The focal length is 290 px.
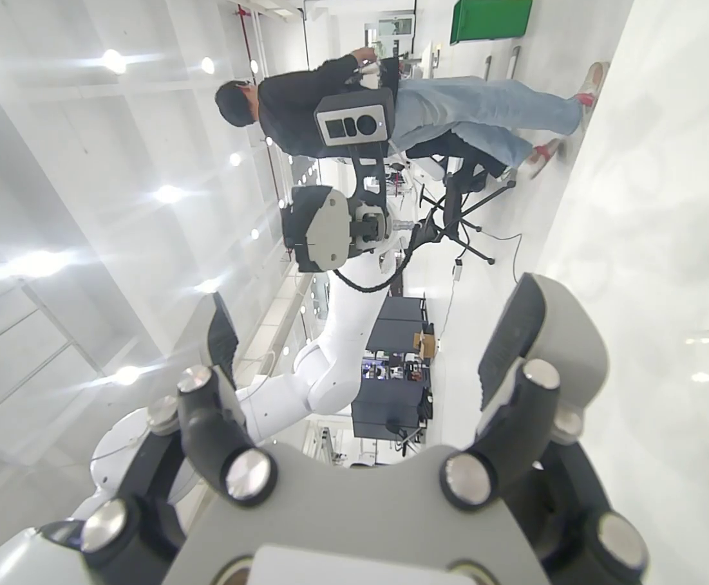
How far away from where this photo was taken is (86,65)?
349.0 cm

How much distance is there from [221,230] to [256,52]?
13.035ft

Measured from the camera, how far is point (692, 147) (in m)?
0.194

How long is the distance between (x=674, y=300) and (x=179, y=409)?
1.035 ft

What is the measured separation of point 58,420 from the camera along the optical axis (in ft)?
12.272

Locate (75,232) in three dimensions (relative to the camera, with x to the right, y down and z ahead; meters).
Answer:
(-3.576, -0.797, 3.723)

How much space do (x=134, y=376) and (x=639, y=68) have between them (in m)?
5.852

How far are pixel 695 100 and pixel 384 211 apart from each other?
0.798ft

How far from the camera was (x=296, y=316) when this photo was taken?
693.8 cm

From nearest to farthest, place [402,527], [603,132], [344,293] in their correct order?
1. [402,527]
2. [603,132]
3. [344,293]

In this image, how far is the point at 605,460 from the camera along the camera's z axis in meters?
0.280

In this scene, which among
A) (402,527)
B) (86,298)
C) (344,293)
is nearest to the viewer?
(402,527)

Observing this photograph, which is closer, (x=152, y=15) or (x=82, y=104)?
(x=82, y=104)

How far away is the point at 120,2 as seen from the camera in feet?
12.032

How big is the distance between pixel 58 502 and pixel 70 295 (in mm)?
2475

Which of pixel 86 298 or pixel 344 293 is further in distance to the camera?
pixel 86 298

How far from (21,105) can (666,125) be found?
5164 mm

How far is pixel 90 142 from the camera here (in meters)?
3.612

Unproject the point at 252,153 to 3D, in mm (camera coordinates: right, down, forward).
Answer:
(-2218, -3063, 6087)

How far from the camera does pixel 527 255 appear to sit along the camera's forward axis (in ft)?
5.803

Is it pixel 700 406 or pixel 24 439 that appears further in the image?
pixel 24 439

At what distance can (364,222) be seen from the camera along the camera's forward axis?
0.790 ft

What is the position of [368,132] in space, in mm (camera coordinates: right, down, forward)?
(12, -143, 243)
